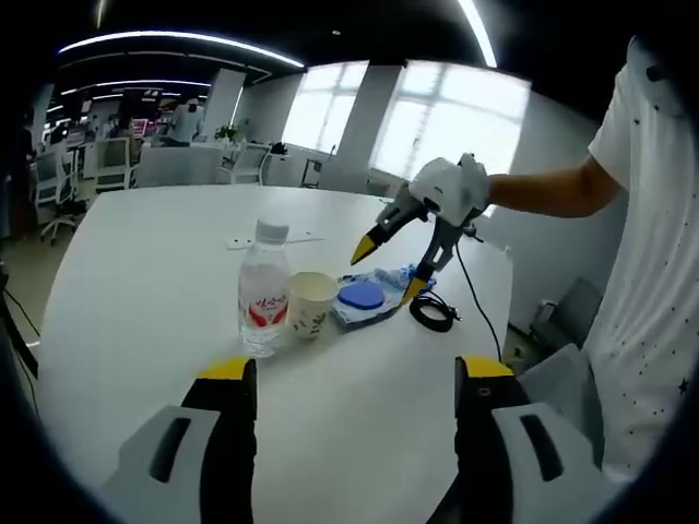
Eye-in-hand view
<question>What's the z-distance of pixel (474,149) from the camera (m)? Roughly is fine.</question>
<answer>Depth: 2.11 m.</answer>
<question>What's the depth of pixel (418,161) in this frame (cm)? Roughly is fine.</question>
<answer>Close to 256 cm.</answer>
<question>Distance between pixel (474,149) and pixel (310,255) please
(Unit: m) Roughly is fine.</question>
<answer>I'd say 2.45 m.</answer>
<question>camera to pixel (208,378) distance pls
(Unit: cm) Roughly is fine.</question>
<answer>Depth: 8 cm.</answer>
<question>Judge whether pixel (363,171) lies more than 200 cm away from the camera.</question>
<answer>Yes.</answer>
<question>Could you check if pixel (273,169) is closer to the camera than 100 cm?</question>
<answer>No.</answer>
